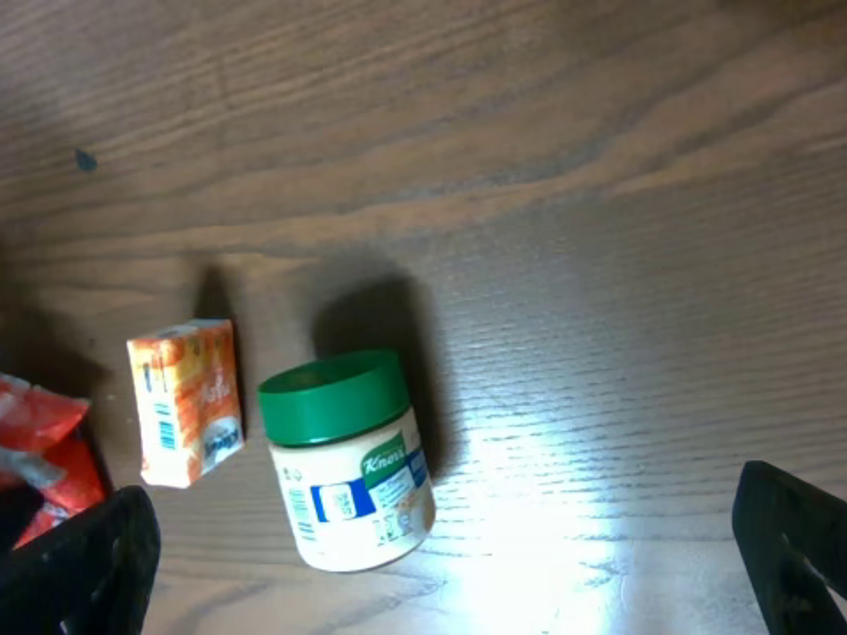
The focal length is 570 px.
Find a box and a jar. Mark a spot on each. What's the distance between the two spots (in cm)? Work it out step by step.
Box: pixel (182, 358), depth ≈ 27.5 cm
Jar: pixel (336, 406), depth ≈ 23.1 cm
Gap across the image ≈ 8.3 cm
Depth gap = 27.5 - 23.1 = 4.4 cm
Distance = √(gap across the image² + depth gap²) = √(8.3² + 4.4²) = 9.4 cm
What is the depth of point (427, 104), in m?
0.26
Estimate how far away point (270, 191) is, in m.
0.29
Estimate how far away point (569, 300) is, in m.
0.26
